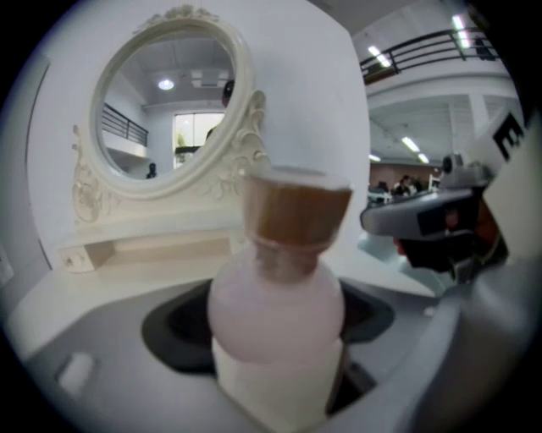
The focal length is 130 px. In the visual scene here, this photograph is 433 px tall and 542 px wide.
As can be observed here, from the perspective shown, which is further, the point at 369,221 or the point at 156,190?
the point at 156,190

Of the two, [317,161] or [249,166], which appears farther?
[317,161]

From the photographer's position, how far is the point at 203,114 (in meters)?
2.972

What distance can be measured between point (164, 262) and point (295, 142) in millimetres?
493

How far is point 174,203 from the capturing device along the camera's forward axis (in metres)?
0.274

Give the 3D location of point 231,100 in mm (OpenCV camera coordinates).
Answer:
(-100, -287, 241)

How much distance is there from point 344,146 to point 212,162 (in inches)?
19.91

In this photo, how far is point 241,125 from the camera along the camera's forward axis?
27.7 cm

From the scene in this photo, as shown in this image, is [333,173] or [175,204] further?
[333,173]

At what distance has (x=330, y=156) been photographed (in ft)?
1.451

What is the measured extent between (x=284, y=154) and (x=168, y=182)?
33.2cm

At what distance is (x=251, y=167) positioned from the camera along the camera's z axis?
0.314 m

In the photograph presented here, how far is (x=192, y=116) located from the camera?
113.06 inches

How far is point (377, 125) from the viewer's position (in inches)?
81.86

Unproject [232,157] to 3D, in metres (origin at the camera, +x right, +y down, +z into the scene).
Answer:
(-0.099, -0.147, 0.293)

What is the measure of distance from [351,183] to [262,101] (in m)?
0.485

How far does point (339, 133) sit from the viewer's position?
429mm
